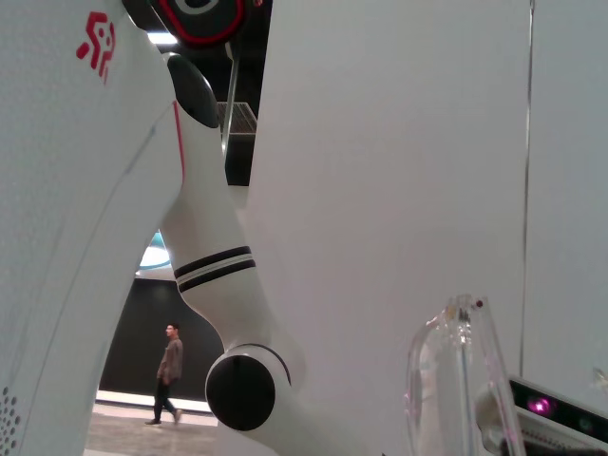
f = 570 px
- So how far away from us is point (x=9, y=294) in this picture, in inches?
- 9.1 in or so.
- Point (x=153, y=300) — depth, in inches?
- 200.8 in from the camera.
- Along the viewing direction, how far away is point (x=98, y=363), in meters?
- I'd say 0.332 m.
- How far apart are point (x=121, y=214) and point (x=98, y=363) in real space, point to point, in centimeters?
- Straight line: 8.6 cm.
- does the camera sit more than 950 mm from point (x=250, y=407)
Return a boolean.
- false
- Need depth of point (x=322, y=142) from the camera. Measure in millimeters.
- Point (x=322, y=142) sits about 866 mm away.
